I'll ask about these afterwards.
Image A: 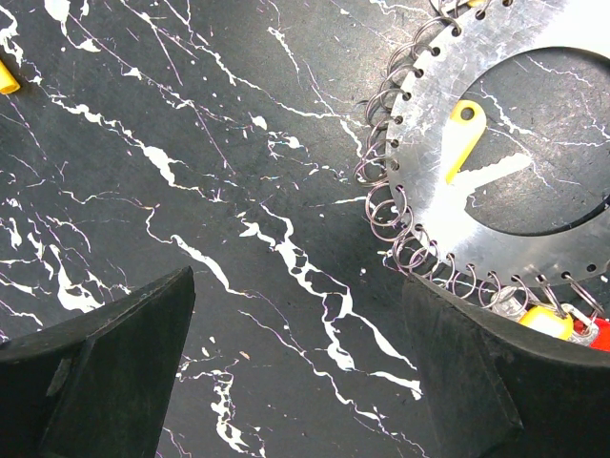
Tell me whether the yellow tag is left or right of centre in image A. right
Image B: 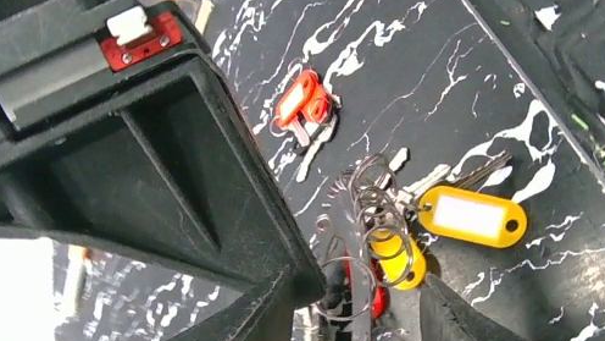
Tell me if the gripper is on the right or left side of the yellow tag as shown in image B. left
